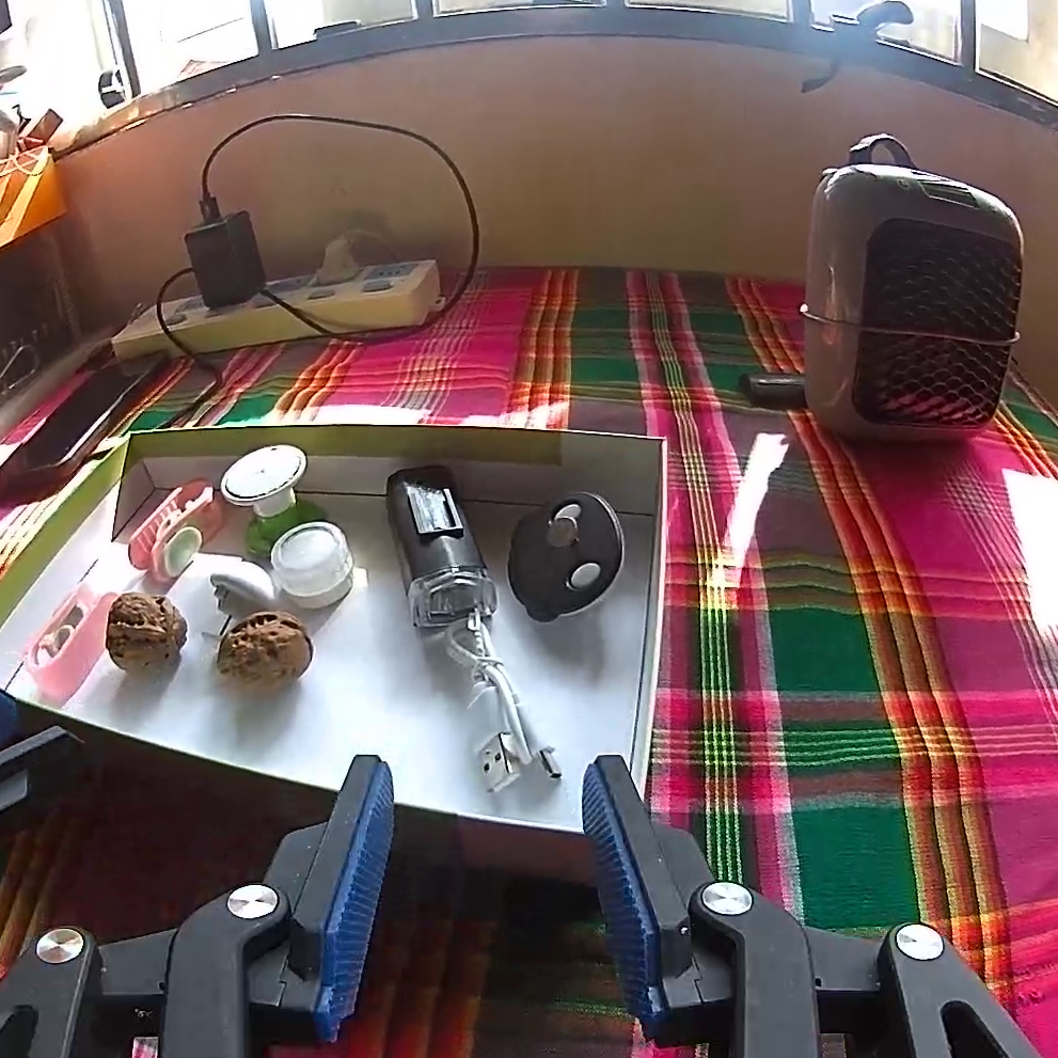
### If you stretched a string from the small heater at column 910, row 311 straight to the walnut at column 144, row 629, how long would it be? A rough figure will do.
About 323 mm.

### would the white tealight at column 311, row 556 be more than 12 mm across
yes

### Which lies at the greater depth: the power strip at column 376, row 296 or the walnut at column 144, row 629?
The power strip.

